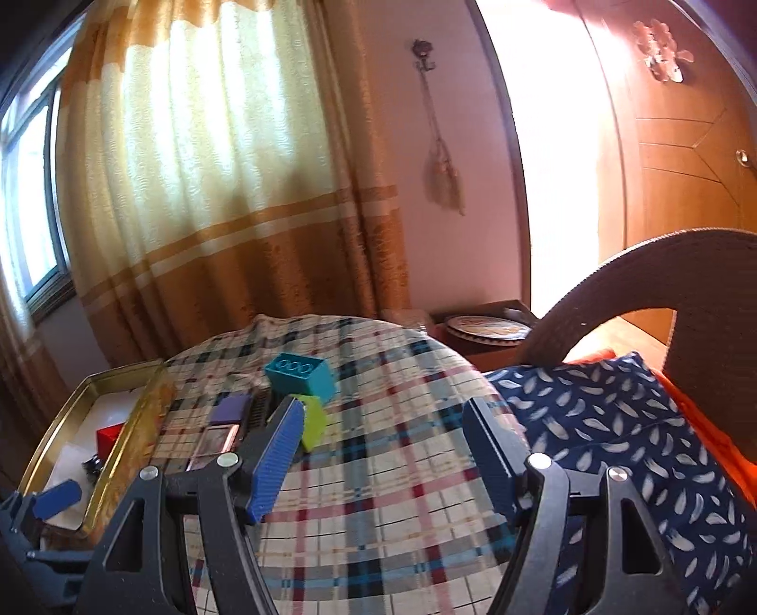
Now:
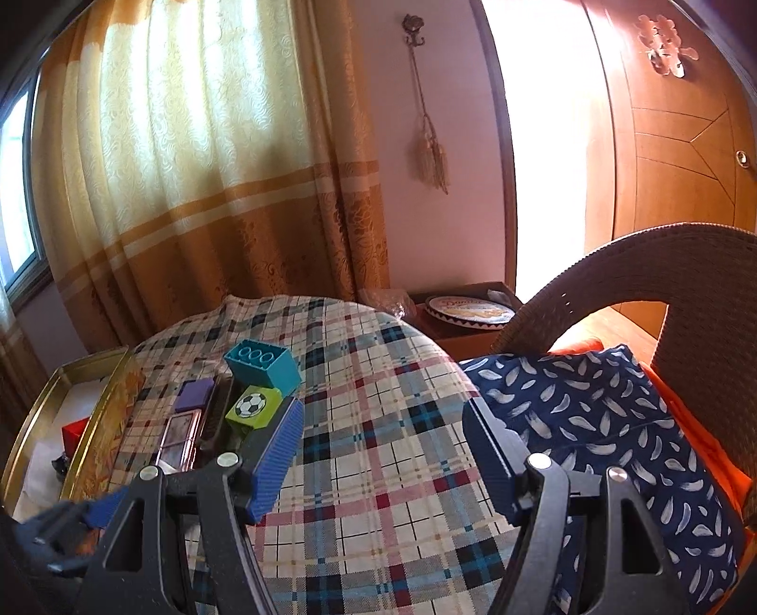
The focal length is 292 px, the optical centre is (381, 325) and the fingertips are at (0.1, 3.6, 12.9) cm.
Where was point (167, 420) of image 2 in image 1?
[203, 428]
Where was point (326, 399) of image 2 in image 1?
[361, 405]
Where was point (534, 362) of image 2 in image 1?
[550, 371]
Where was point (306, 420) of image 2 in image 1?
[343, 425]
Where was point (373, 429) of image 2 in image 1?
[406, 430]
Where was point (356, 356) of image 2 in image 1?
[387, 367]
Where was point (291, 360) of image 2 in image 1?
[327, 371]
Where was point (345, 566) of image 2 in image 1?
[384, 550]
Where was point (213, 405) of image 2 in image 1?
[251, 414]
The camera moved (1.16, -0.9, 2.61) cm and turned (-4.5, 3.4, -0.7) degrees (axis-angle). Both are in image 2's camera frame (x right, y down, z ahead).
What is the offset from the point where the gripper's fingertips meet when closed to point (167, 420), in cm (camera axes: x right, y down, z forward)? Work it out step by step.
In image 1: (203, 428)
Lens distortion: too large to triangulate
Depth ≈ 23.1 cm
Right of the camera ≈ -22.4 cm
Down from the camera ≈ 9.9 cm
Offset = (right, down, depth) - fingertips = (-22.4, 9.9, 23.1) - (0.1, 3.6, 12.9) = (-22.5, 6.3, 10.2) cm
Between the fingers? no
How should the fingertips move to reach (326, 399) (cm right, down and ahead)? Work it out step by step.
In image 1: (361, 405)
Lens distortion: small
With the camera's turn undone = (361, 405) rotated by (4.5, -3.4, 0.7) degrees = (343, 381)
Disparity in y = 381 - 399 = -18 px
Pixels from centre = 381 - 325 = 56 px
Depth = (focal length · move down - pixels from centre · move ahead) / disparity = (292 · (-0.9) - 56 · 2.61) / (-18) = (-262.8 - 146.16) / (-18) = -408.96 / (-18) = 22.7 cm
Right of the camera ≈ -4.5 cm
Down from the camera ≈ 5.9 cm
Offset = (right, down, depth) - fingertips = (-4.5, 5.9, 22.7) - (0.1, 3.6, 12.9) = (-4.6, 2.3, 9.8) cm
Between the fingers? no
